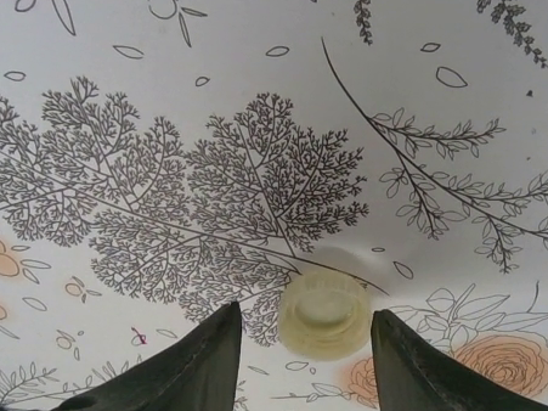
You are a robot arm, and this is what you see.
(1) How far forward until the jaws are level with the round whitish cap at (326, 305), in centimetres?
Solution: 0.6
